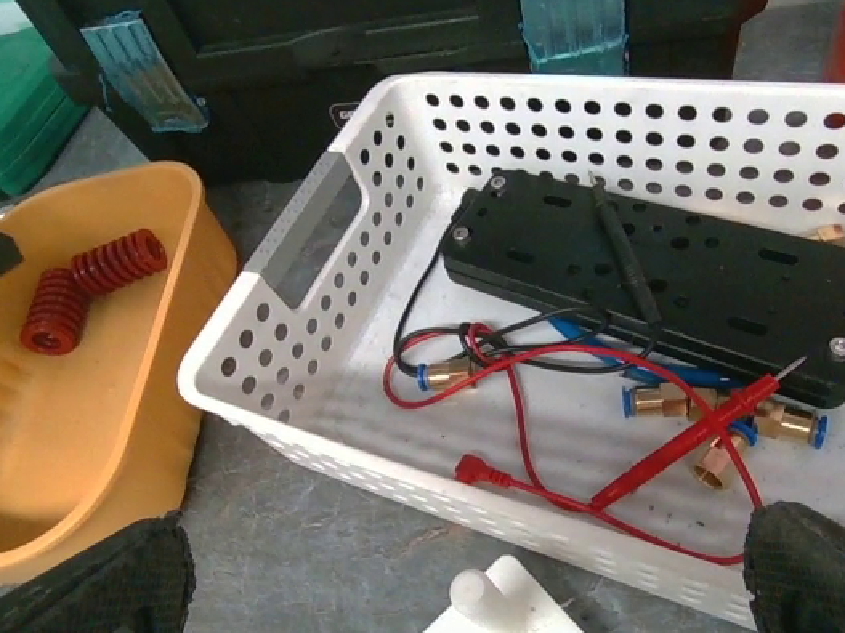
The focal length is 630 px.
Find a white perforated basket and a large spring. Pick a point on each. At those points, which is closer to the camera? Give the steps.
White perforated basket: at (792, 159), depth ~ 27.6 cm
Large spring: at (105, 268), depth ~ 39.7 cm
Comparison: 27.6 < 39.7
Closer: white perforated basket
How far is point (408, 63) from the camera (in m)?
0.312
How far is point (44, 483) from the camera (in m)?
0.343
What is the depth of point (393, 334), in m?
0.339
